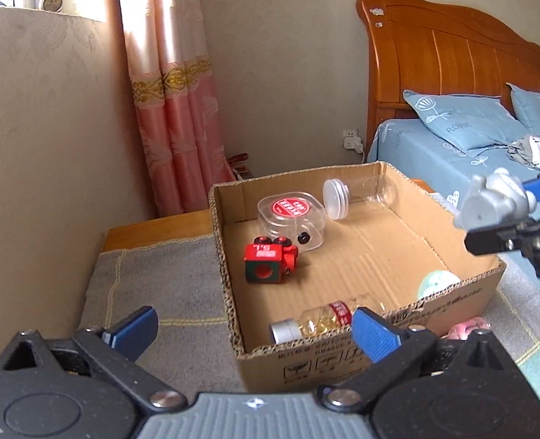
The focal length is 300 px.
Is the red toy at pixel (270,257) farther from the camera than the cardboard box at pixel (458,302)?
Yes
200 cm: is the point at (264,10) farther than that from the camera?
No
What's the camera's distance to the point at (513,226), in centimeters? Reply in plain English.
In camera coordinates, the point at (513,226) has a depth of 13.4 cm.
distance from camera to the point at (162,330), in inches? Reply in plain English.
Seen from the camera, the point at (162,330) lies at a depth of 10.7 in.
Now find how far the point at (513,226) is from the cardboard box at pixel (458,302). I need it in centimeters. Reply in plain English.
The actual distance between the cardboard box at pixel (458,302) and the point at (513,226) is close to 10.3 cm.
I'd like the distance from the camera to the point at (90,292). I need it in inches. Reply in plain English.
The point at (90,292) lies at roughly 12.5 in from the camera.
